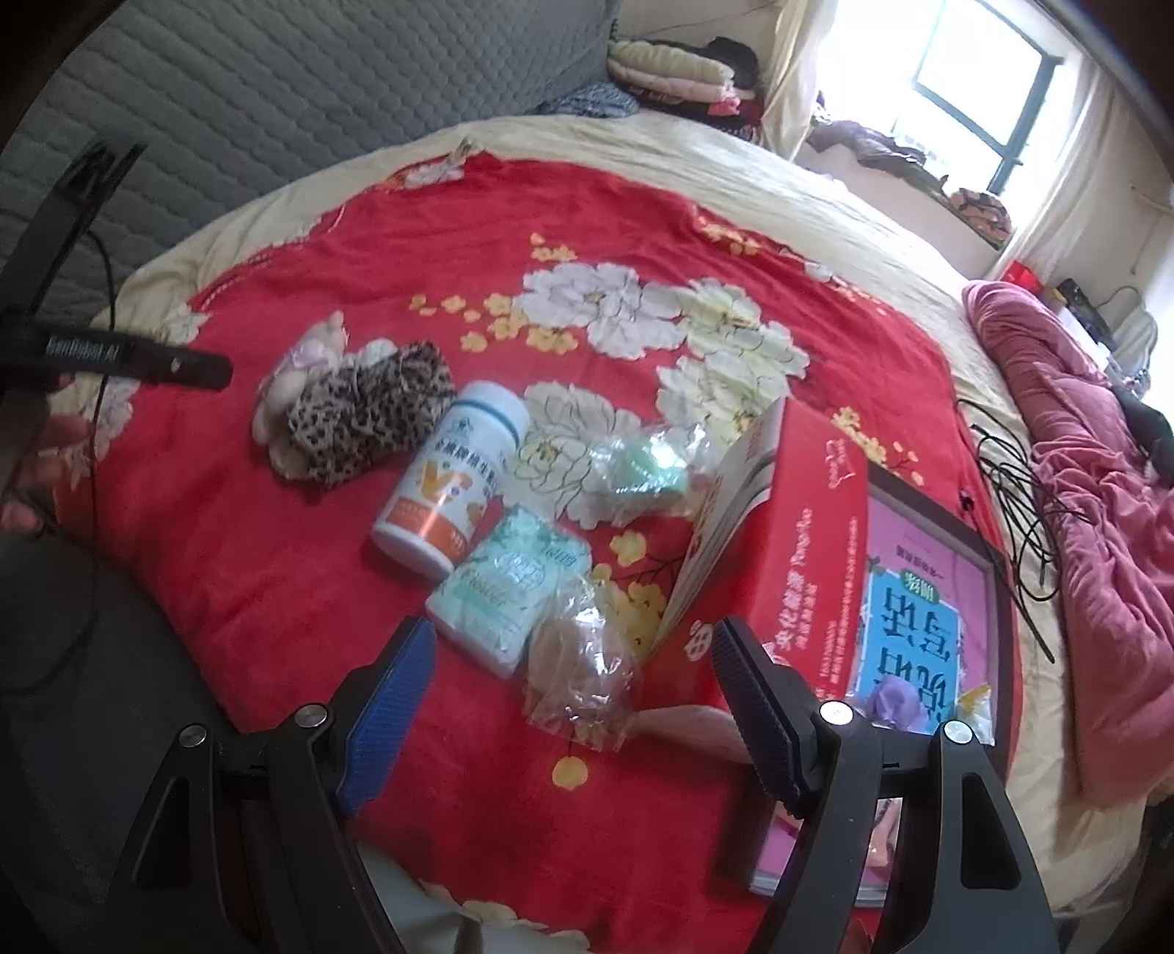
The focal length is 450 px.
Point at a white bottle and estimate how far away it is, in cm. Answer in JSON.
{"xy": [430, 518], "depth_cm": 21.1}
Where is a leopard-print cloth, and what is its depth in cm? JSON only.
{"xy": [356, 415], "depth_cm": 22.9}
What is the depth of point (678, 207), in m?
0.517
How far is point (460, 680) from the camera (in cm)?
20.1
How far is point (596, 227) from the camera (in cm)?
48.5
